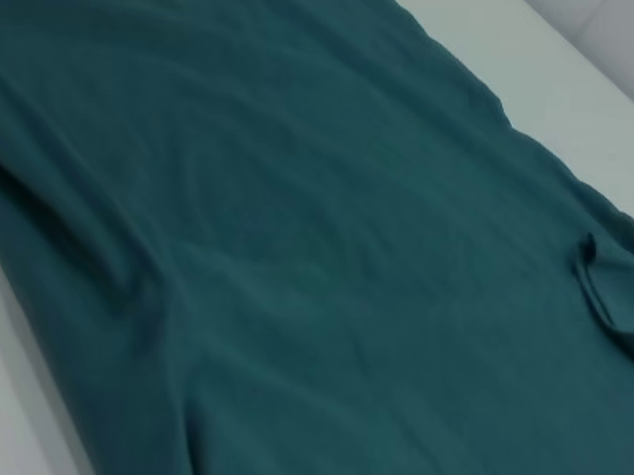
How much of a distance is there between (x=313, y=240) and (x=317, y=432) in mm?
119

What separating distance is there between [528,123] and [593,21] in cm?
34.5

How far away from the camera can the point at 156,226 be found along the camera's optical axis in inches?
13.78

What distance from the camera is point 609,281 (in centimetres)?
55.0

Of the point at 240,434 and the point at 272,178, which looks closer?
the point at 240,434

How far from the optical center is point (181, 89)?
18.07 inches

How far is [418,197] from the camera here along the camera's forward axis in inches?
20.19

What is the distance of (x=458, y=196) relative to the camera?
1.774 ft

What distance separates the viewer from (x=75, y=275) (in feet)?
1.00

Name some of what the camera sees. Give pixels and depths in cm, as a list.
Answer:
- shirt (313, 318): 36.8 cm

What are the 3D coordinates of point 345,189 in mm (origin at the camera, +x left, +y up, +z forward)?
(-14, 23, 472)

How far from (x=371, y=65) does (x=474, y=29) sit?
0.27m

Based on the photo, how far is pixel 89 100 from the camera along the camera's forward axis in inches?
15.89

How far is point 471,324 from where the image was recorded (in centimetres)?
43.4

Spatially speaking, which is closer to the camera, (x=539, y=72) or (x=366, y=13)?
(x=366, y=13)

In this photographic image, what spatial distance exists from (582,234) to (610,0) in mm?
508

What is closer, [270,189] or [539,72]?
[270,189]

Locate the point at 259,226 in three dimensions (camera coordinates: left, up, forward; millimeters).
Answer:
(24, 5, 399)
